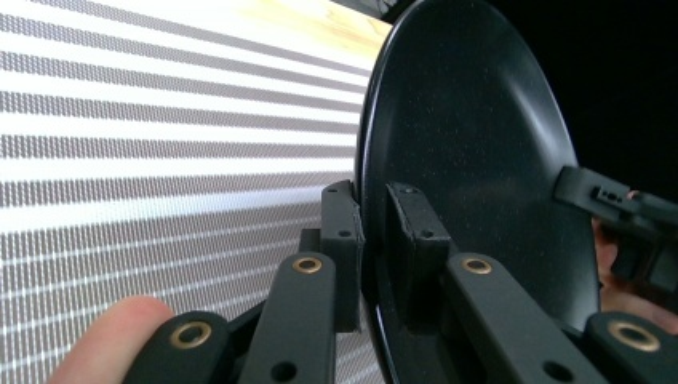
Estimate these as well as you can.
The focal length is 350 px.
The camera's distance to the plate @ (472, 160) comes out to 8 in.
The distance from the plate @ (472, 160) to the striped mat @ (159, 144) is 7 in.
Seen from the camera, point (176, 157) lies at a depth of 8 in.
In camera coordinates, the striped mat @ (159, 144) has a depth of 8 in.
